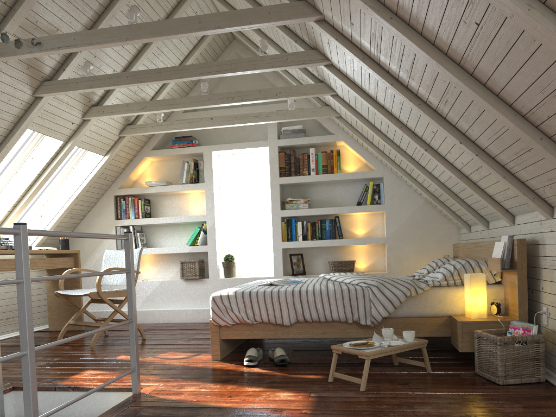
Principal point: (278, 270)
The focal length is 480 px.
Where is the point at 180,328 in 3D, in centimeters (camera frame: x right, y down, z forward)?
(-94, 56, 463)

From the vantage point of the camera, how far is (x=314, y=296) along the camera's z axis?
295 centimetres

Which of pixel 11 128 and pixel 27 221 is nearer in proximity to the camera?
pixel 11 128

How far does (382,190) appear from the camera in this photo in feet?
15.4

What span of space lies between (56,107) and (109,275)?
4.75 ft

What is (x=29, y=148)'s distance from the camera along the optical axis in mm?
4044

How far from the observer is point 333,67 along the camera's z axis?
3.05 m

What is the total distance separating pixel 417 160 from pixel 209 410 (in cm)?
240

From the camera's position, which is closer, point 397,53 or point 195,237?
point 397,53

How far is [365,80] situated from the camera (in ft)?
9.23

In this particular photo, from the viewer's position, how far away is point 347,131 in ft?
15.2

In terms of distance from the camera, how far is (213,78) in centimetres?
497

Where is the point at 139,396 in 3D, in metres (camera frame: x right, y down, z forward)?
(-0.69, 0.63, 2.38)

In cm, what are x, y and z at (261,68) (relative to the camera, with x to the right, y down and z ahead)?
(-10, -131, 308)

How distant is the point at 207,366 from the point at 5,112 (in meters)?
2.26

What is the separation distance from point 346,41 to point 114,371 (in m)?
2.31

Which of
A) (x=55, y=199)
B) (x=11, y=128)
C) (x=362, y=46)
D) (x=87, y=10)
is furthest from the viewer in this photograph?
(x=55, y=199)

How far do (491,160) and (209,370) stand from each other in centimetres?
192

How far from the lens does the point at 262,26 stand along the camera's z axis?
8.21 ft

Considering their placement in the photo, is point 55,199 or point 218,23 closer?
point 218,23

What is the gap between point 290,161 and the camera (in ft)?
15.9

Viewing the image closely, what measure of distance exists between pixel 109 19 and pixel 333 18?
1846 mm

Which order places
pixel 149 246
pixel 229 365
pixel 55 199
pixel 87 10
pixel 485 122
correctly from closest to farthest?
pixel 485 122 < pixel 229 365 < pixel 87 10 < pixel 55 199 < pixel 149 246
